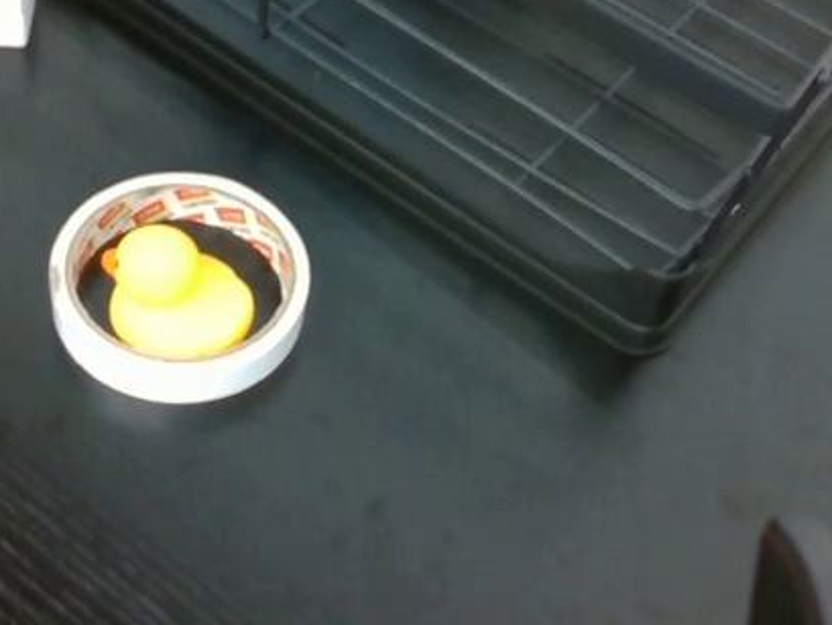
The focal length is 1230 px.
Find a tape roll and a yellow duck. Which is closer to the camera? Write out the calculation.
Tape roll: at (212, 200), depth ≈ 48.4 cm
Yellow duck: at (182, 306), depth ≈ 43.3 cm
Compare the depths: 43.3 < 48.4
Answer: yellow duck
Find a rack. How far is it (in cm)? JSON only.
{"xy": [584, 62], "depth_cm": 57.3}
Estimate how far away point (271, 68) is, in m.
0.531
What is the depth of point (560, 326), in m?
0.487
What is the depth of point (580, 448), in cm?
45.2
